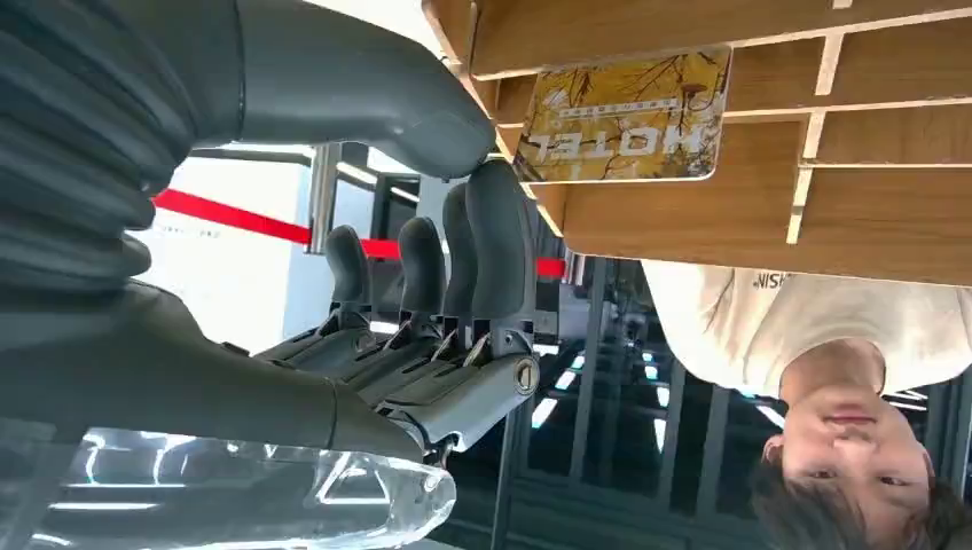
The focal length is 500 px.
- the card aperture needed: 5.3 centimetres.
